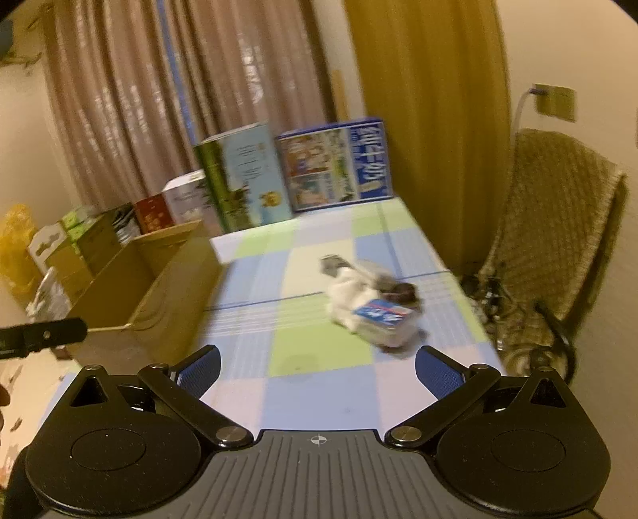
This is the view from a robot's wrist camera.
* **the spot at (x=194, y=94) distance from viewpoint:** 1327 mm
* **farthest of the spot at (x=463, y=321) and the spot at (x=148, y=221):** the spot at (x=148, y=221)
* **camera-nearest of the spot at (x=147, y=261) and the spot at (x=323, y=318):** the spot at (x=323, y=318)
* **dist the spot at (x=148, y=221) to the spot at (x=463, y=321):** 855 mm
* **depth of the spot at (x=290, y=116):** 1493 mm
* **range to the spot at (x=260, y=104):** 1396 mm
